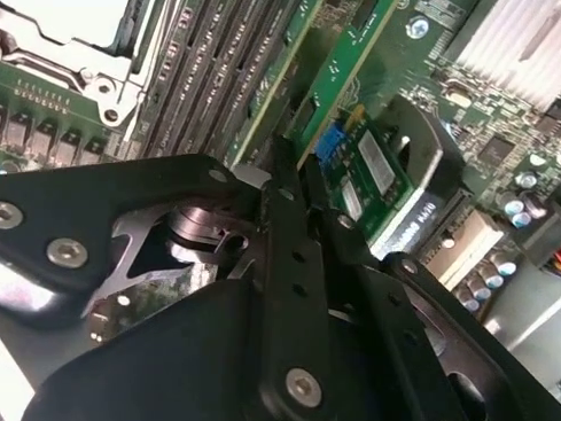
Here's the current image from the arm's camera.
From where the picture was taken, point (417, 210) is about 12.9 cm away.
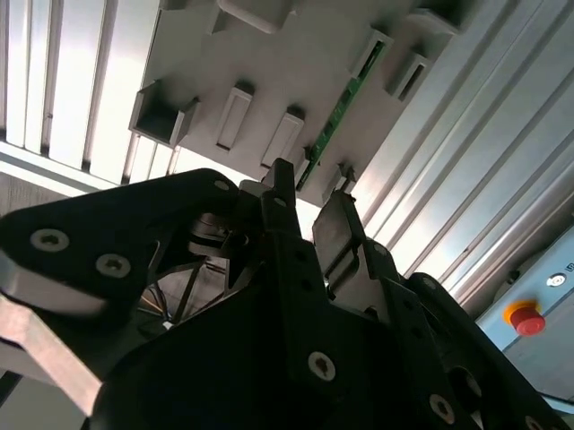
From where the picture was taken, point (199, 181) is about 11.0 cm away.
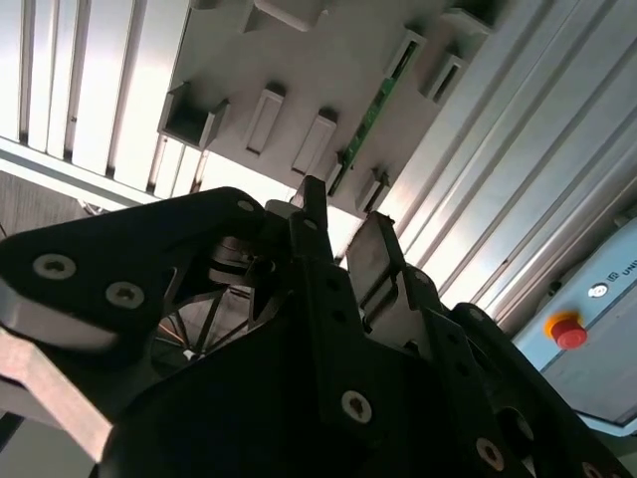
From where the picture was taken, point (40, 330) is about 6.5 cm away.
